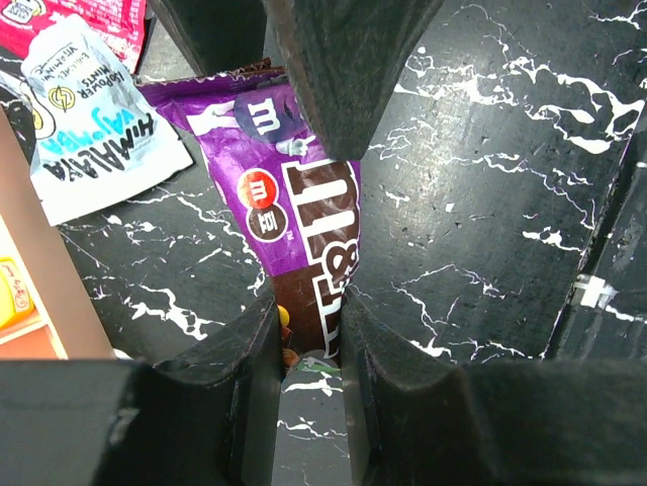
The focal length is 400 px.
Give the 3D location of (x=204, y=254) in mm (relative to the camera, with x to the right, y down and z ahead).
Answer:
(-73, 6, 261)

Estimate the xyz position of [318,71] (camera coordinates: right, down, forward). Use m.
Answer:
(0.001, -0.034, 0.077)

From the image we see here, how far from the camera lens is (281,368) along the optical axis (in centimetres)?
12.8

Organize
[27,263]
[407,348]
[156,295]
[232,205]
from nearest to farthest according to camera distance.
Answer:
[407,348]
[232,205]
[27,263]
[156,295]

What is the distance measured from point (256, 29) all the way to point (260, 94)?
31 millimetres

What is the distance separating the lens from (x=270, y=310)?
0.374 ft

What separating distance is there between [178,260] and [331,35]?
215 mm

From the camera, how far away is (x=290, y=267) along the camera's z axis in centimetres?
11.3

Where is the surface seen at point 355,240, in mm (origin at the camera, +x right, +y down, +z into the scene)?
(12, -2, 120)

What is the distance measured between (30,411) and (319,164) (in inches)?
3.69

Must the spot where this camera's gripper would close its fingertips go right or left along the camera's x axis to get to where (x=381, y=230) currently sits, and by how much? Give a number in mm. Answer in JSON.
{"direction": "right", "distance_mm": 44}

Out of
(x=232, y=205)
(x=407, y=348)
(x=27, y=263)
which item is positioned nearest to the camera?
(x=407, y=348)

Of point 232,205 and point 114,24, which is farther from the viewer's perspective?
point 114,24

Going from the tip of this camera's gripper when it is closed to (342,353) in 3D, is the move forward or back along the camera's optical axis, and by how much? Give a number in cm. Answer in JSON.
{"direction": "back", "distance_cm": 2.2}

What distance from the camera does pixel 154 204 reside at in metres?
0.256

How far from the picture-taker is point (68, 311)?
9.48 inches

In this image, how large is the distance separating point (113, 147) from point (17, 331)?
0.117 meters

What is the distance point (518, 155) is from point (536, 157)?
1.2 cm

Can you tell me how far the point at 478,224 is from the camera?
0.846 ft

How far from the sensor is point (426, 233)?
0.259 meters

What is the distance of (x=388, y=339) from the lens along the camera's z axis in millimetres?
93

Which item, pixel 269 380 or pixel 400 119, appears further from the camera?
pixel 400 119

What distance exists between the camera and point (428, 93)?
246mm

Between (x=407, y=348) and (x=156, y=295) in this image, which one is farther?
(x=156, y=295)

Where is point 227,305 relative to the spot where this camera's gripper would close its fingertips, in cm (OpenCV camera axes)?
(-5.7, 2.1, 11.7)

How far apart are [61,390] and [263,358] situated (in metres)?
0.061

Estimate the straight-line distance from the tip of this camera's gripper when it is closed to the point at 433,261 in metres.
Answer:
0.138
